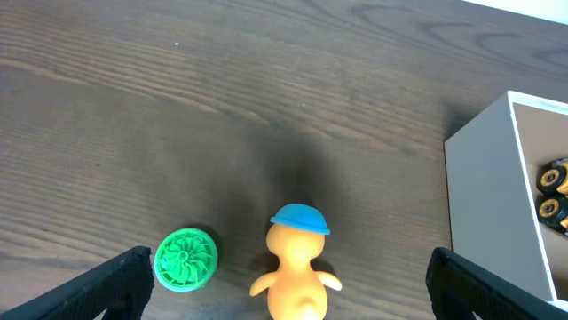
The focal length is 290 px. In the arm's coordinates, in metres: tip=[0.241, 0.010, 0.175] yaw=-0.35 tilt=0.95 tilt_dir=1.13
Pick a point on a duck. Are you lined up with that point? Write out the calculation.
Duck: pixel (295, 284)
Spot straight below the gripper: (257, 292)
Error right in the image ≈ 0.029 m
Error up in the image ≈ 0.006 m
Image right, in the arm's axes = (cos(yaw), sin(yaw)) = (cos(-0.35), sin(-0.35)) = (0.939, -0.343)
Image up, in the arm's axes = (-sin(yaw), cos(yaw)) = (0.343, 0.939)
Move = error right · image right + error up · image up = 0.029 · (0.939, -0.343) + 0.006 · (0.343, 0.939) = (0.029, -0.004) m
New position = tip + move = (0.241, 0.010) + (0.029, -0.004) = (0.270, 0.006) m
Length of the move = √(0.029² + (-0.004)²) = 0.029 m
Lined up (within 0.02 m)? 0.029 ≥ 0.02, so no
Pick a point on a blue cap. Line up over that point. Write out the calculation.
Blue cap: pixel (296, 216)
Spot straight below the gripper: (257, 292)
Error right in the image ≈ 0.029 m
Error up in the image ≈ 0.060 m
Image right, in the arm's axes = (cos(yaw), sin(yaw)) = (cos(-0.35), sin(-0.35)) = (0.939, -0.343)
Image up, in the arm's axes = (-sin(yaw), cos(yaw)) = (0.343, 0.939)
Move = error right · image right + error up · image up = 0.029 · (0.939, -0.343) + 0.060 · (0.343, 0.939) = (0.048, 0.046) m
New position = tip + move = (0.241, 0.010) + (0.048, 0.046) = (0.289, 0.056) m
Length of the move = √(0.048² + 0.046²) = 0.066 m
Lined up to begin with (within 0.02 m)? 0.066 ≥ 0.02, so no
